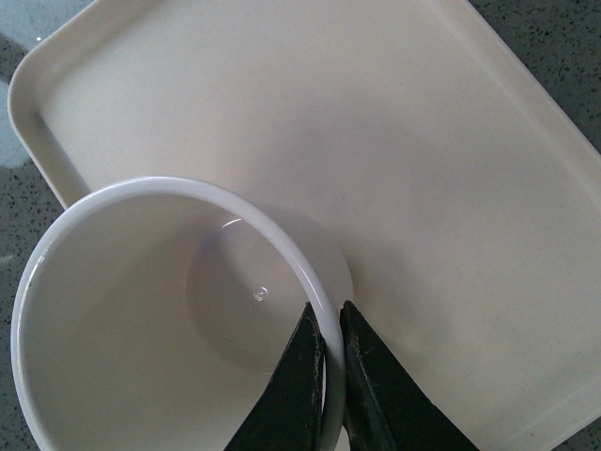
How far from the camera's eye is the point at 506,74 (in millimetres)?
181

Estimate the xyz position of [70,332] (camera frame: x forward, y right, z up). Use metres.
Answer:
(0.111, -0.069, -0.031)

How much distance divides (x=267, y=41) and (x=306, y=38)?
0.021m

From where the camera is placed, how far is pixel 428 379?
177 mm

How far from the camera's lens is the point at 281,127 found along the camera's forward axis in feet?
0.628

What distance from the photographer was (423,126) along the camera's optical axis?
187 millimetres

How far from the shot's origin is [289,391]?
67 mm

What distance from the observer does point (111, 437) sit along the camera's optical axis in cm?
10.8

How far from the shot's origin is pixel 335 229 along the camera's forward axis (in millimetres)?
186

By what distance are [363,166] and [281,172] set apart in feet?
0.136

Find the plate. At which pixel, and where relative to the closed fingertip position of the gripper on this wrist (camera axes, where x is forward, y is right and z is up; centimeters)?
[423,141], offset (8.6, 5.3, 6.7)

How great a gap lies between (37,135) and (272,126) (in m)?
0.127

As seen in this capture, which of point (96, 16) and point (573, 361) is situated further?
point (96, 16)

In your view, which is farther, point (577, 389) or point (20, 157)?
point (20, 157)

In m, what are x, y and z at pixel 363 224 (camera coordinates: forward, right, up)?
(0.185, 0.031, 0.003)

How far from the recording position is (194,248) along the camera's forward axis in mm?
177

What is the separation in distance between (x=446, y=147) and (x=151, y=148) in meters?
0.151

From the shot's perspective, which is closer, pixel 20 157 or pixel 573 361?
pixel 573 361
